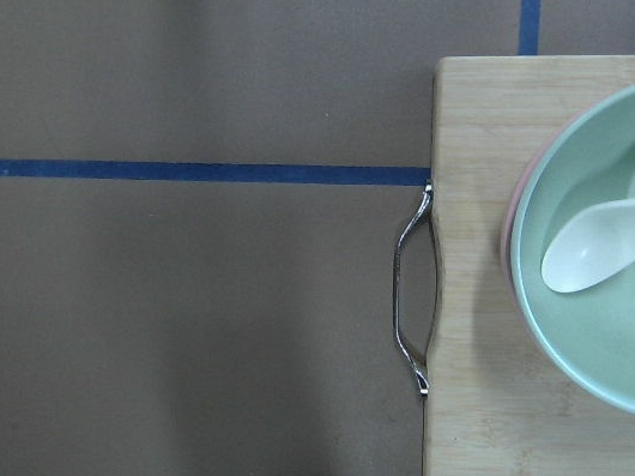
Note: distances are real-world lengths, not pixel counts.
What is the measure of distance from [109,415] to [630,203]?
296 millimetres

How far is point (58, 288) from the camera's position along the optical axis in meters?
0.32

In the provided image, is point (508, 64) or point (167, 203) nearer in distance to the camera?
point (508, 64)

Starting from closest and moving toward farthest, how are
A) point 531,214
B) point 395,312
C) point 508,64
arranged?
1. point 531,214
2. point 508,64
3. point 395,312

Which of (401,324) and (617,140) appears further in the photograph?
(401,324)

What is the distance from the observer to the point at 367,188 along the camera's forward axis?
0.31 m

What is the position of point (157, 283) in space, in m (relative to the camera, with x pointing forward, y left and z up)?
(0.317, 0.092, -0.026)

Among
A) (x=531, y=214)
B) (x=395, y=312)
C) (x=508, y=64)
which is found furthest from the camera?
(x=395, y=312)

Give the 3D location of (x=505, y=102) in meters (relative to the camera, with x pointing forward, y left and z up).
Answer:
(0.284, -0.095, 0.069)

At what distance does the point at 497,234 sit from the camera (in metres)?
0.29

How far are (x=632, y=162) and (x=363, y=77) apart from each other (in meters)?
0.14

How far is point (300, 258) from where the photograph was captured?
1.020 feet

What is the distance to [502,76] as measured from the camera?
284 millimetres

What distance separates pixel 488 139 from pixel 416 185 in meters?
0.04

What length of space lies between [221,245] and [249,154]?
5.4 cm

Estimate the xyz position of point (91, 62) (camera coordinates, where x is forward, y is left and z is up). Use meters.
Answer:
(0.311, 0.126, 0.098)

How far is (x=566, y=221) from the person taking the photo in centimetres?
26.1

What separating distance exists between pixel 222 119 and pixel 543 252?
181 millimetres

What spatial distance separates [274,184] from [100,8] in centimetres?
13.6

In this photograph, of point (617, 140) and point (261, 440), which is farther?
point (261, 440)

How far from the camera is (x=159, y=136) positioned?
0.31 metres

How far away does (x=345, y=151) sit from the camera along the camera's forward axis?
0.30m

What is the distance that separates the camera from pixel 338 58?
30.2 cm
